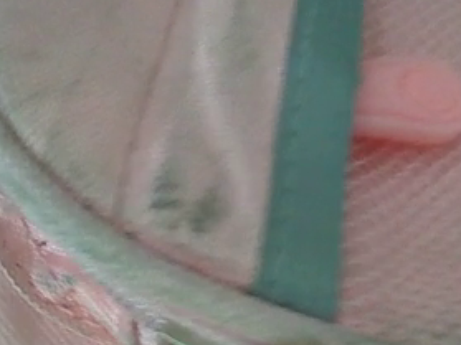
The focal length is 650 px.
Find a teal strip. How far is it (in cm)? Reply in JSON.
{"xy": [298, 276], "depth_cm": 7.9}
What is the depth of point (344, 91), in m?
0.093
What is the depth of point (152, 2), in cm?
9.6
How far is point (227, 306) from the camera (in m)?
0.074
